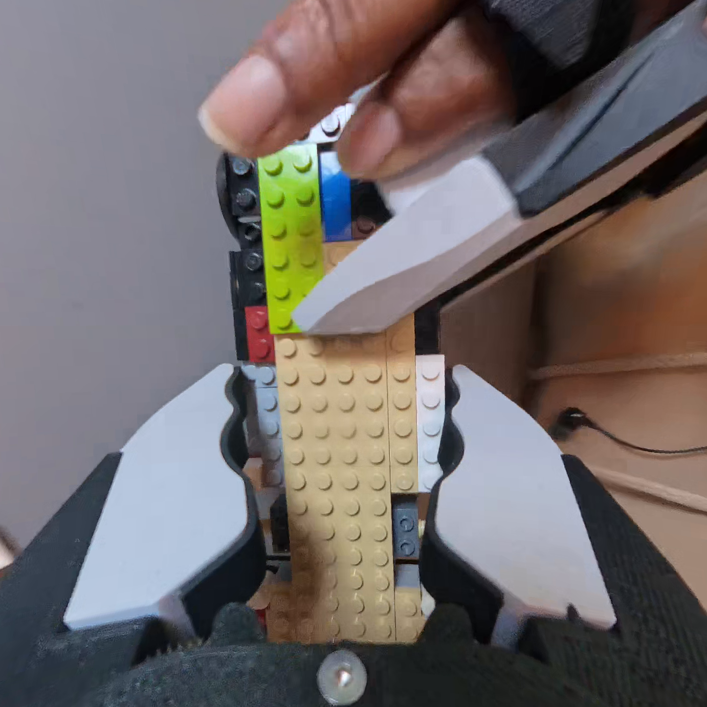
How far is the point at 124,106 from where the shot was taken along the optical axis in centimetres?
14.3

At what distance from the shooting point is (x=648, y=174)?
0.120m

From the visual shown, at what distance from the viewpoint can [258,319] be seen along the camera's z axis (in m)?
0.118

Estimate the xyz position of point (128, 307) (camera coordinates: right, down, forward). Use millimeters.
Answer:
(-79, -14, 145)

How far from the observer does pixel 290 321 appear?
115 millimetres

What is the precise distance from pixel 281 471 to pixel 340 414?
27mm

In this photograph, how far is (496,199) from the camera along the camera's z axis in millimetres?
81

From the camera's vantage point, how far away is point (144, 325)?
14.8 cm

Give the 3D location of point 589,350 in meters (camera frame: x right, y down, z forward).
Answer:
(0.138, 0.001, 0.246)

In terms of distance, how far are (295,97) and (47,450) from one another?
130mm

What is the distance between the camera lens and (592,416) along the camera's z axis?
0.238 metres

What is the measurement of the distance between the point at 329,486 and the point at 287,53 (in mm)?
101

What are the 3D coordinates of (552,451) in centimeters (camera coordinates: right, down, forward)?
(4.4, 2.3, 9.0)

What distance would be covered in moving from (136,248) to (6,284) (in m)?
0.039

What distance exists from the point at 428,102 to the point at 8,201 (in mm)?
123

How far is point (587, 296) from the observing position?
25.7 cm

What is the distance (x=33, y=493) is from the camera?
0.423 feet
